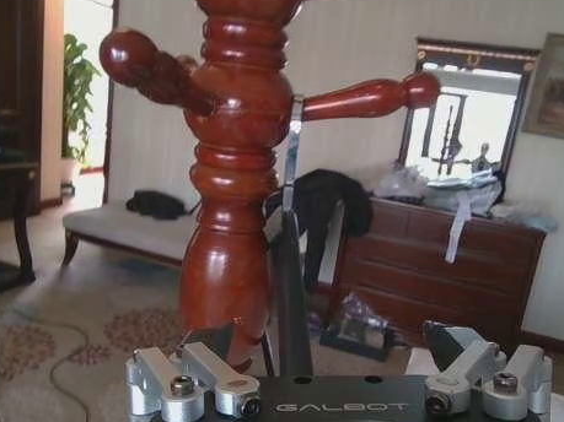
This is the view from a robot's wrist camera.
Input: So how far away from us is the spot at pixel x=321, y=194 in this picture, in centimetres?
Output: 277.8 centimetres
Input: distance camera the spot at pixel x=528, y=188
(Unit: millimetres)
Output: 3098 millimetres
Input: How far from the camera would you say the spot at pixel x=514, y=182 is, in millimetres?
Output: 3123 millimetres
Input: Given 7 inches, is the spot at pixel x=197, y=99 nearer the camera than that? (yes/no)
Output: no
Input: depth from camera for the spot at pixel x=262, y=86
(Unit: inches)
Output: 14.3 inches
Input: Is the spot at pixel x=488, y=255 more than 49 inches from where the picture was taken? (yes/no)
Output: yes
